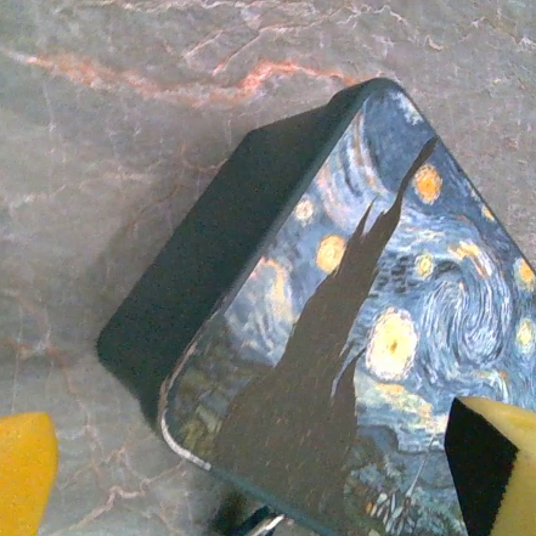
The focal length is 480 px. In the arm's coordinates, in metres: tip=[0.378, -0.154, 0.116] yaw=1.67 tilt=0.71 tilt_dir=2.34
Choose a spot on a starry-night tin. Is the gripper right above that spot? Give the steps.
Starry-night tin: pixel (339, 291)
Where the gripper would land: (185, 384)
Gap right in the picture ~ 0.050 m
Gap up in the picture ~ 0.019 m
Picture right, in the arm's axes = (cos(yaw), sin(yaw)) = (cos(1.67), sin(1.67)) = (-0.099, 0.995)
Picture up, in the arm's axes = (-sin(yaw), cos(yaw)) = (-0.995, -0.099)
Move = gap right * picture right + gap up * picture up = 0.050 * (-0.099, 0.995) + 0.019 * (-0.995, -0.099) = (-0.024, 0.048) m
Goal = tip + move = (0.378, -0.154) + (-0.024, 0.048) = (0.354, -0.106) m
Distance to move = sqrt((-0.024)**2 + 0.048**2) = 0.054 m
Lined up (within 0.02 m)? 0.054 >= 0.02, so no
